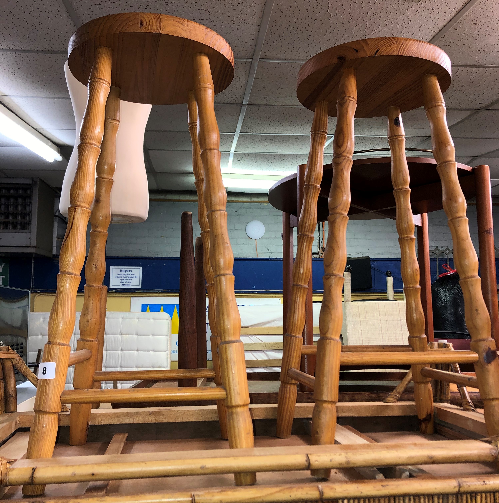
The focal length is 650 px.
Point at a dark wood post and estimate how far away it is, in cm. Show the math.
Location: (308, 303)
Edge pixels: (300, 164), (310, 389)
Apparent size = √((310 − 300)² + (389 − 164)²) = 225 px
Physical size ≈ 43.4 cm
Depth = focal length × physical size / apparent size = 650 × 43.4 / 225 = 125.4 cm
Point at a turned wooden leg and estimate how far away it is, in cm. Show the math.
Location: (71, 267)
Edge pixels: (34, 494), (104, 47)
Apparent size = √((104 − 34)² + (494 − 47)²) = 452 px
Physical size ≈ 65.2 cm
Depth = focal length × physical size / apparent size = 650 × 65.2 / 452 = 93.8 cm
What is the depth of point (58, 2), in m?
1.82
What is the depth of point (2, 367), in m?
1.03
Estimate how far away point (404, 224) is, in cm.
107.0
